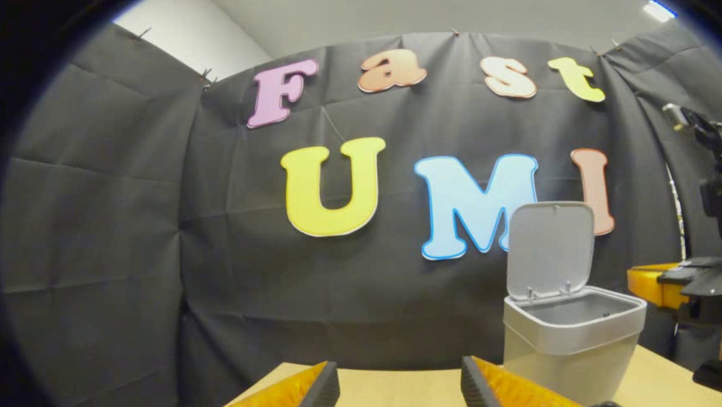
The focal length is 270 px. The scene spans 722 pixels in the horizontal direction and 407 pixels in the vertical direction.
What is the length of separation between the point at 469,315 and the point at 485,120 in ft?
2.352

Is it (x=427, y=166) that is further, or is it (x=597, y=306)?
(x=427, y=166)

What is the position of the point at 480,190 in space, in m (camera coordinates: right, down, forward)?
(0.358, -0.054, 0.759)

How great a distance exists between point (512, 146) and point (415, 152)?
0.318 metres

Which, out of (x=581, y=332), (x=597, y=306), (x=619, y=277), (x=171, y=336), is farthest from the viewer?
(x=171, y=336)

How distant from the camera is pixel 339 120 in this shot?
0.920 m

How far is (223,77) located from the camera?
126.5 centimetres

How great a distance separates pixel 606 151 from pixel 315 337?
128.0 centimetres

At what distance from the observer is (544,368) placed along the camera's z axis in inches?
9.76

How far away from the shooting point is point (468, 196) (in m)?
0.762

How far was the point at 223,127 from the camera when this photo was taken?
105.1 centimetres

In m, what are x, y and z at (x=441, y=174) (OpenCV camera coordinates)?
(0.242, -0.105, 0.796)

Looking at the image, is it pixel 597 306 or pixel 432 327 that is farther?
pixel 432 327

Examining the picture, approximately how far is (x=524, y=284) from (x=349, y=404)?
1.753 ft

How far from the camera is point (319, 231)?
0.844 m

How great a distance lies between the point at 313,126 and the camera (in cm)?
93.9

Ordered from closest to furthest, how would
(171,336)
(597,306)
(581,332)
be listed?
(581,332), (597,306), (171,336)

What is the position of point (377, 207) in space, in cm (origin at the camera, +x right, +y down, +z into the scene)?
(4.9, 1.4, 81.8)

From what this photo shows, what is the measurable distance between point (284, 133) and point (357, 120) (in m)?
0.276

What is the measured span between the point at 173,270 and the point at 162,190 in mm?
385

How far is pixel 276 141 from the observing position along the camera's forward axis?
962 millimetres

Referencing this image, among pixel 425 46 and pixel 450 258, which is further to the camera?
pixel 425 46

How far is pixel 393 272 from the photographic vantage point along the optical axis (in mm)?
762
